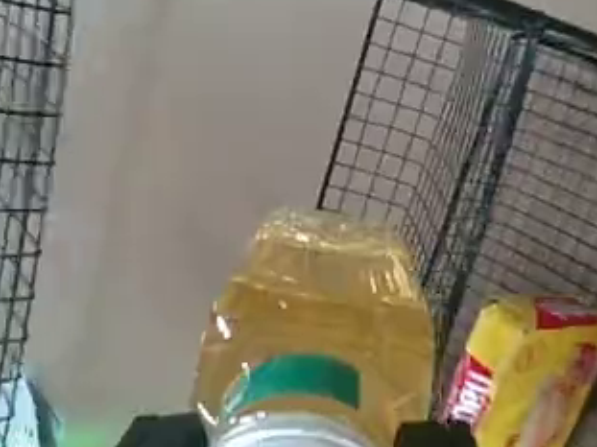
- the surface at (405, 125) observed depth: 0.565 m.
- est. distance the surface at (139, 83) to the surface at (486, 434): 0.625 m.
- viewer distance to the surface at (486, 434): 0.400 m.
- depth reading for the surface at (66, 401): 1.003 m.
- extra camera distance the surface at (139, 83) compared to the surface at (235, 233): 0.152 m.
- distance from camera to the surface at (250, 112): 0.716 m.
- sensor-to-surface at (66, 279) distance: 1.010 m.
